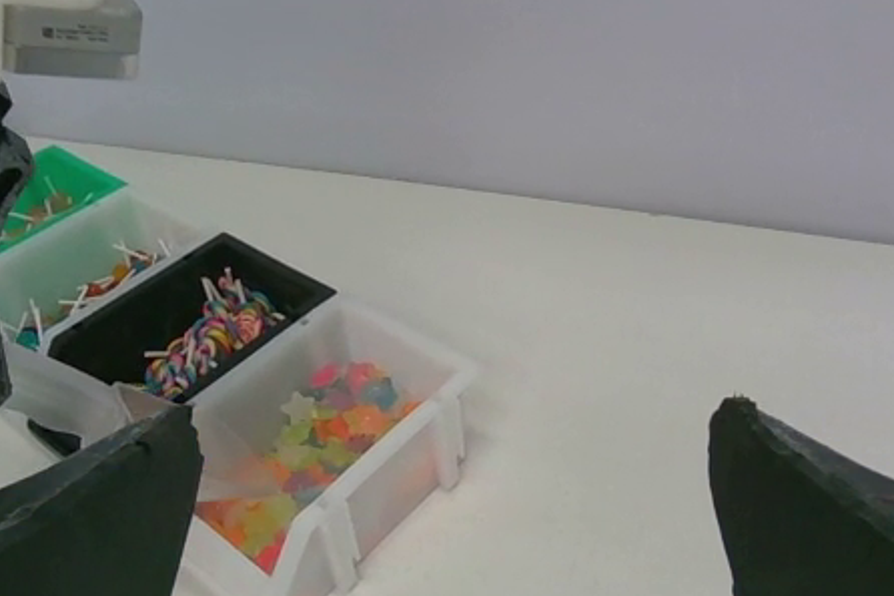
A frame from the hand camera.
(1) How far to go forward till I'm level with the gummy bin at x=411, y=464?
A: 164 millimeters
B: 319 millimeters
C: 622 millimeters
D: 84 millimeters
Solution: A
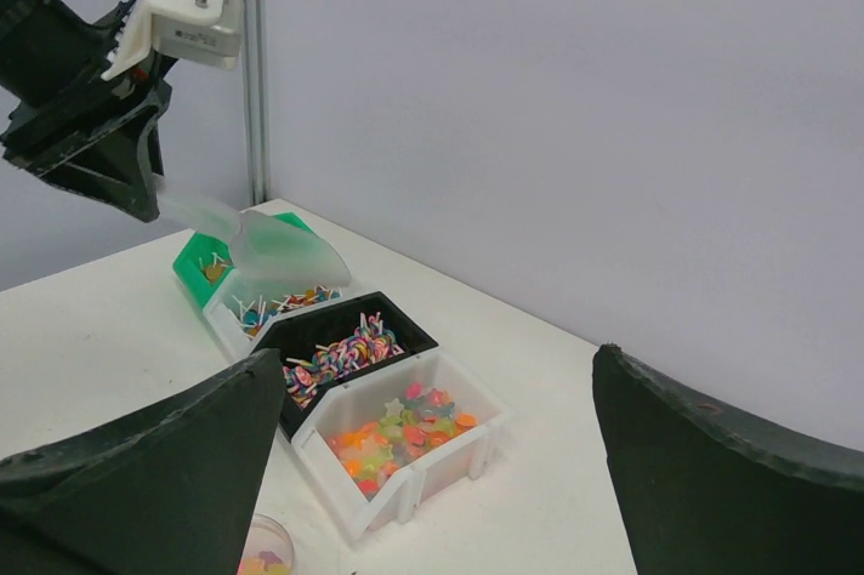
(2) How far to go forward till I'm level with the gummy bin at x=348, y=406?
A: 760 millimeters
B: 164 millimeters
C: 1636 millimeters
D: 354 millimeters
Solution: B
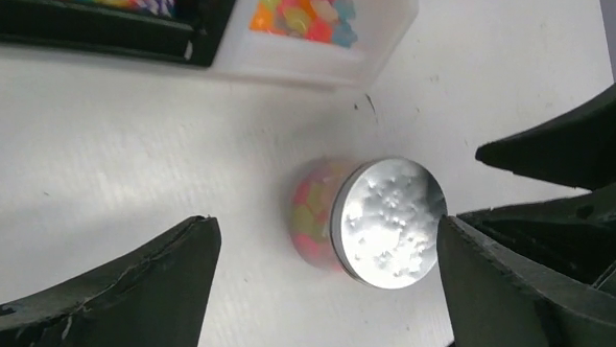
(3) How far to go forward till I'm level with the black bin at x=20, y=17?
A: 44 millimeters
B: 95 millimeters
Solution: B
